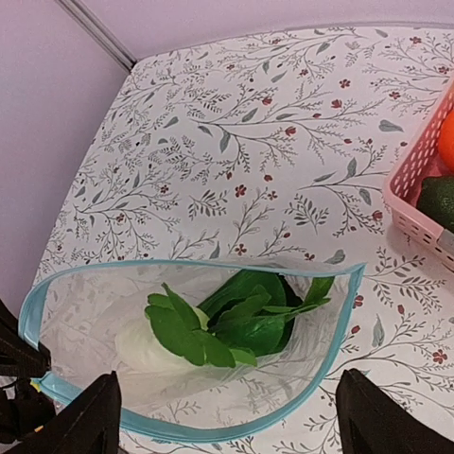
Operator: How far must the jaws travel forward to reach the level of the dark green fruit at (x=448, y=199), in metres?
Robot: Roughly 0.156 metres.
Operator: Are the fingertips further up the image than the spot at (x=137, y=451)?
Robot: Yes.
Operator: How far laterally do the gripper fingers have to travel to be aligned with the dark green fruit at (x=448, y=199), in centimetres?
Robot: 19.3 centimetres right, approximately.
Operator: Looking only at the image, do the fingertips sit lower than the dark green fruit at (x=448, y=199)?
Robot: Yes.
